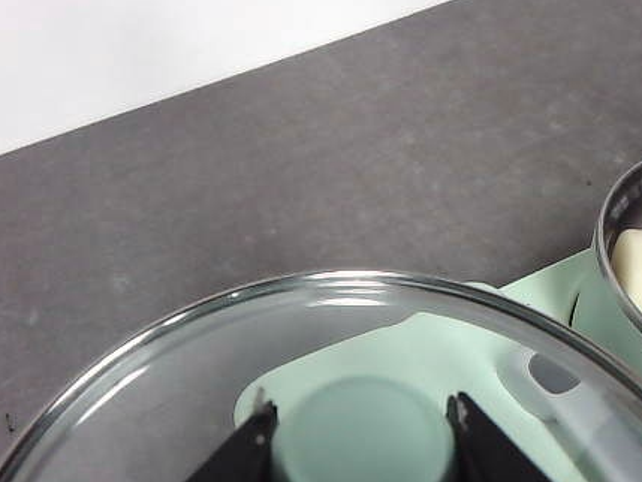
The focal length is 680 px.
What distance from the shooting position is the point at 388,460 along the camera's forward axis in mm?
102

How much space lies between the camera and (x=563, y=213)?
52.0 centimetres

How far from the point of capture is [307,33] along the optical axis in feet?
2.217

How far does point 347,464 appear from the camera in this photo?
10.1 cm

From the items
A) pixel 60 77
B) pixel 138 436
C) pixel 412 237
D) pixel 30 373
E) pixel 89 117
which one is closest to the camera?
pixel 138 436

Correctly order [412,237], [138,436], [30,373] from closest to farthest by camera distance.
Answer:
[138,436] < [30,373] < [412,237]

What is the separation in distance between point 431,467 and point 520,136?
0.518 m

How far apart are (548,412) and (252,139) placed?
0.477 meters

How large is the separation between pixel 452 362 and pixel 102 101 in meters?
0.537

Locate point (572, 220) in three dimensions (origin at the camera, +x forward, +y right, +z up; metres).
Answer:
(0.515, 0.194, 0.016)

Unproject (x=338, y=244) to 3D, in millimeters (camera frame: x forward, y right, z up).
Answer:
(523, 14, -3)

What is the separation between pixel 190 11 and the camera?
1.994 feet

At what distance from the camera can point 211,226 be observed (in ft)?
1.804

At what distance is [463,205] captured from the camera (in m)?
0.536

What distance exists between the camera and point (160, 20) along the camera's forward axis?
0.602m

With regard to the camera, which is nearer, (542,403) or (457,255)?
(542,403)

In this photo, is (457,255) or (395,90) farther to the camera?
(395,90)

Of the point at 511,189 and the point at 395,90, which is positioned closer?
the point at 511,189

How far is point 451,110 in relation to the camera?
2.005ft

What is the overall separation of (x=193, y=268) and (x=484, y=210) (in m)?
0.230

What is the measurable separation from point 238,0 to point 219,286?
272mm

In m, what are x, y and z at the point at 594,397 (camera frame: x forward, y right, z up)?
(0.166, 0.069, -0.039)
